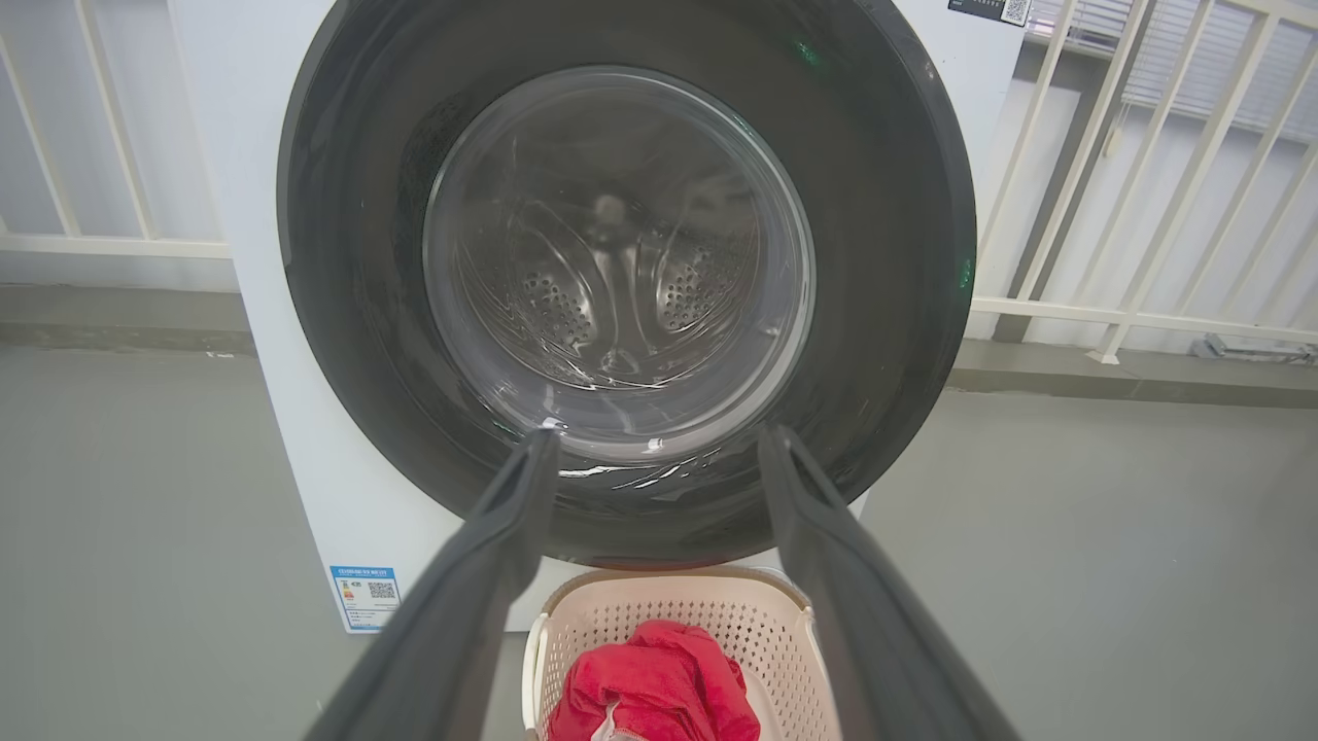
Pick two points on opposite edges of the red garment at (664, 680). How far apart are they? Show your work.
Actual size ≈ 18.6 cm
Edge pixels: (565, 680), (743, 680)
Size in the image = 743 - 565 = 178 px
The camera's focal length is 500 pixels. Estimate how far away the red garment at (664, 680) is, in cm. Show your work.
Depth = focal length × actual size / size in the image = 500 × 18.6 / 178 = 52.2 cm
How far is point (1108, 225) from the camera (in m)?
1.443
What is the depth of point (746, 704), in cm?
51.3
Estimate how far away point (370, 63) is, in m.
0.316
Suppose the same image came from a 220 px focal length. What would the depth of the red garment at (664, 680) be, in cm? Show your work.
Depth = focal length × actual size / size in the image = 220 × 18.6 / 178 = 23.0 cm
